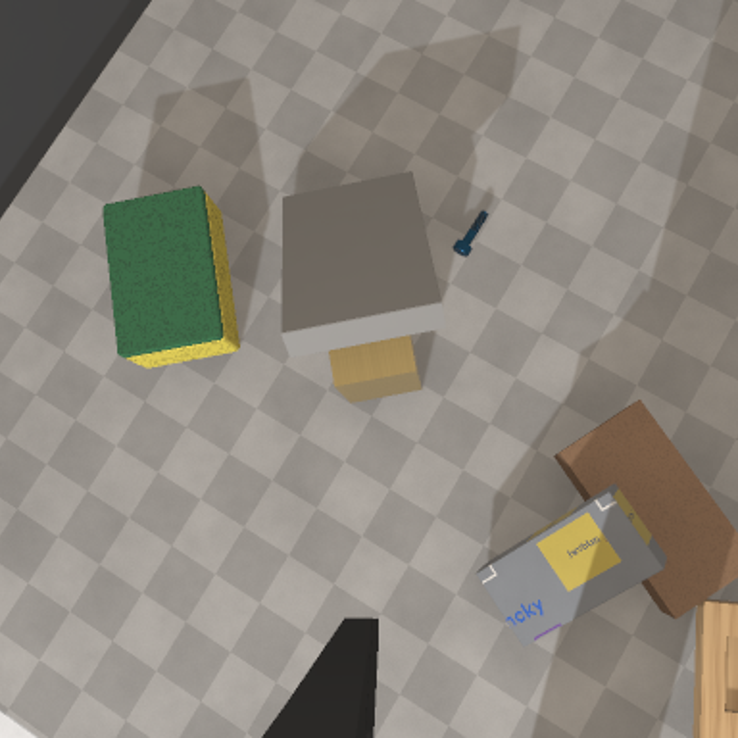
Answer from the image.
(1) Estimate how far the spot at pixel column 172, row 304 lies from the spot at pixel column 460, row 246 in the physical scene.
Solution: 178 mm
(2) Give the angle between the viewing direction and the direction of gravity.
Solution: 12°
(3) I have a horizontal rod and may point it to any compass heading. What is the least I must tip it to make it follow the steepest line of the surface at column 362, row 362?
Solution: 0°
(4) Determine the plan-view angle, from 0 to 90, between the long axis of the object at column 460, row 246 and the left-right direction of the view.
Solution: 57°
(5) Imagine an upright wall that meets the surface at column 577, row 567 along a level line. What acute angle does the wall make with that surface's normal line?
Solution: 23°
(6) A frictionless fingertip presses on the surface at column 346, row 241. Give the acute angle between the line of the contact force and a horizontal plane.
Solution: 56°
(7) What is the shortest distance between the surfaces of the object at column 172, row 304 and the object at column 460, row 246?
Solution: 144 mm
